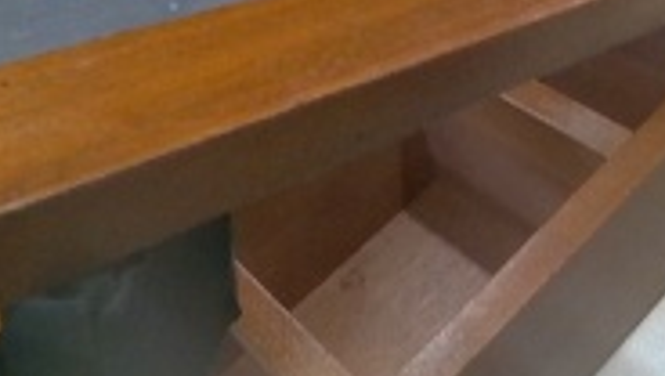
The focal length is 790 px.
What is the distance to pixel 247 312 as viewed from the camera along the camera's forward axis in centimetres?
13.6

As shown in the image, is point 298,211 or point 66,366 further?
point 298,211

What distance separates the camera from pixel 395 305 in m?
0.185

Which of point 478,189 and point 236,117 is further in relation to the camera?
point 478,189

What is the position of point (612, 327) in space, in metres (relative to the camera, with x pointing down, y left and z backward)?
(0.028, -0.057, -0.156)

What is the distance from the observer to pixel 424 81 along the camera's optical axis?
0.283 ft

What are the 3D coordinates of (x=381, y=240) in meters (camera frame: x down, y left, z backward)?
(0.013, -0.013, -0.197)

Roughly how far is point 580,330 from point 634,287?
0.018 metres

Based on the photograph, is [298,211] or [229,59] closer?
[229,59]

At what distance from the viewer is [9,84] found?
82 millimetres

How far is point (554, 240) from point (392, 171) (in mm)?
70

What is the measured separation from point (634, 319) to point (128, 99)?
0.125 meters

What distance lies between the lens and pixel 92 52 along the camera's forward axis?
0.285ft

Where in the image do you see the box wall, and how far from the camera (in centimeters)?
(540,305), 12.6 centimeters

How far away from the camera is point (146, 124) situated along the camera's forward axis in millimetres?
75

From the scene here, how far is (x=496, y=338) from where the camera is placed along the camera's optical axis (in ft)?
0.396

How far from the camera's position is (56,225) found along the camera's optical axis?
0.070 m
